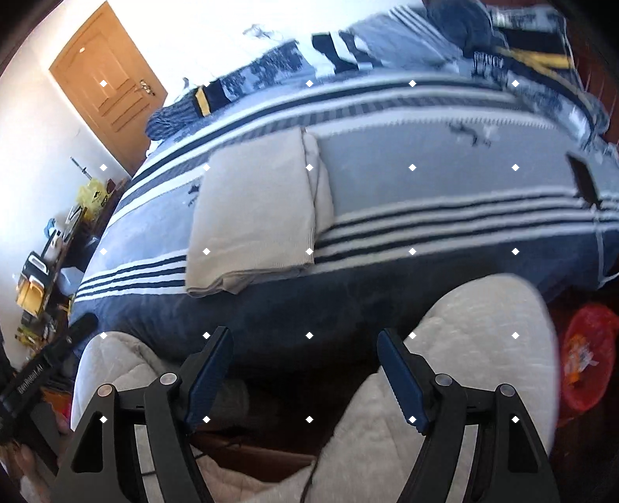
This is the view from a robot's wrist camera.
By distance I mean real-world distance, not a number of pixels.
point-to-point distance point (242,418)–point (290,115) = 31.8in
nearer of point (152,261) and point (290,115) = point (152,261)
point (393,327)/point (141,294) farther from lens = point (141,294)
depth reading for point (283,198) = 13.6in
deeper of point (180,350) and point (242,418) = point (242,418)
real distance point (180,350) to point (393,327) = 13.1in
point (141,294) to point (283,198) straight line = 12.9in
